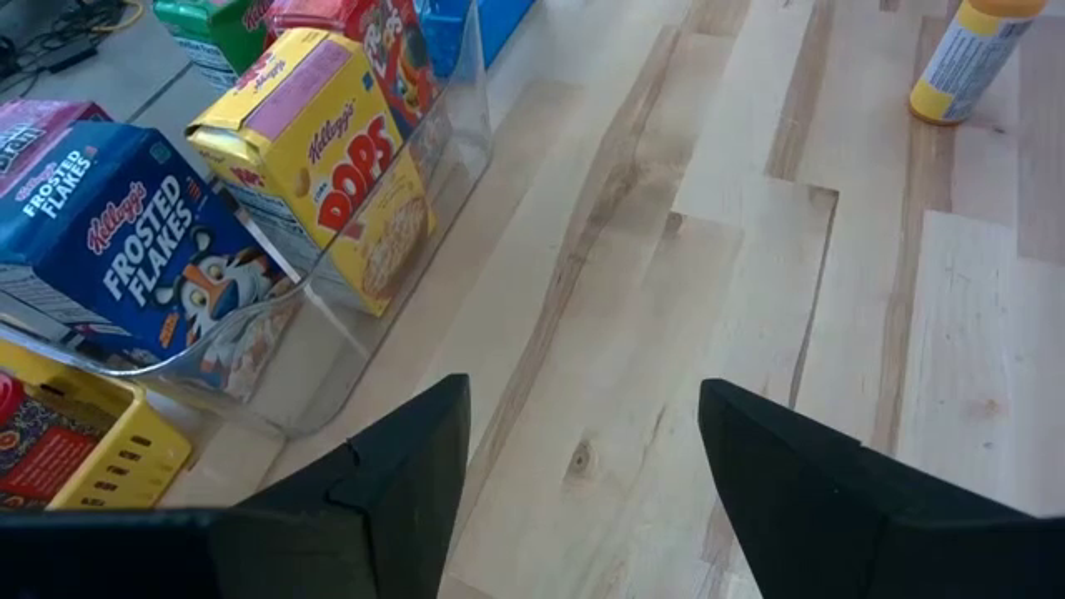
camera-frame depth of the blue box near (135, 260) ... 21 cm.
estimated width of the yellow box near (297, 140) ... 8 cm.
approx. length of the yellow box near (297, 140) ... 12 cm.
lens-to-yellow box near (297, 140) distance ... 21 cm.
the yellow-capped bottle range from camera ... 30 cm.
